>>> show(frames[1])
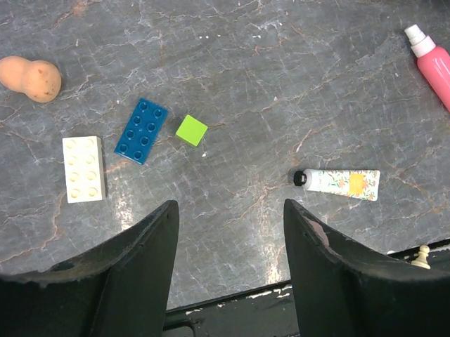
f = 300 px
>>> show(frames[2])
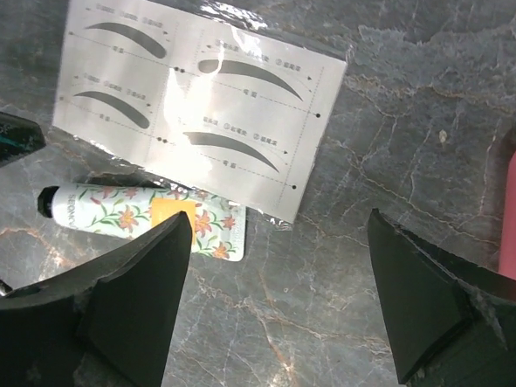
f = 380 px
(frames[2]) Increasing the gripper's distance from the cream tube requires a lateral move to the right.
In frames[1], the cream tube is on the right.
